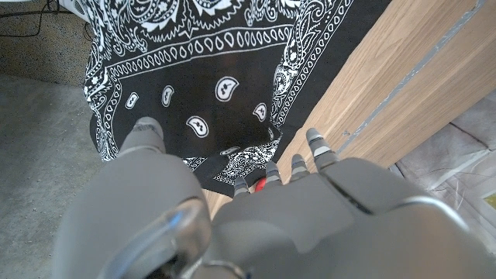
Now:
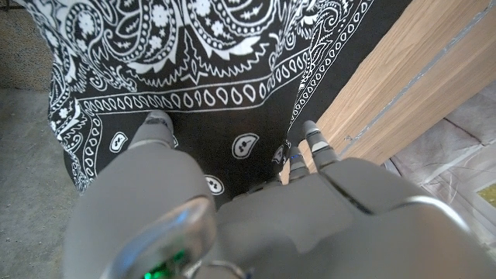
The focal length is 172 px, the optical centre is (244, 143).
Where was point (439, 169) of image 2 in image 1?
[445, 175]
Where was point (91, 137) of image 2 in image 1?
[112, 98]
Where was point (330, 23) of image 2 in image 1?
[317, 14]
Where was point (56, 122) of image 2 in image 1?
[88, 87]
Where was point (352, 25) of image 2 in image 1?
[337, 17]
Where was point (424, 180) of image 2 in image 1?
[430, 187]
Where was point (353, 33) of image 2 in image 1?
[339, 25]
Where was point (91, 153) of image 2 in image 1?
[111, 109]
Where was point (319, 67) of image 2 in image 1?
[310, 55]
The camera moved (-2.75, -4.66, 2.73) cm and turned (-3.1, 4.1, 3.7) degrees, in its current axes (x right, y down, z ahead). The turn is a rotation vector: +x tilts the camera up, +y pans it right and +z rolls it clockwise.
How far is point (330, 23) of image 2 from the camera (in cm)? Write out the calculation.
Same point in image 1: (317, 14)
Lens distortion: small, but non-square pixels can throw off triangulation
Depth by eye ~ 19.1 cm
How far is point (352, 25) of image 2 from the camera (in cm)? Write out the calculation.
Same point in image 1: (337, 17)
Lens distortion: small, but non-square pixels can throw off triangulation
Depth by eye ~ 19.8 cm
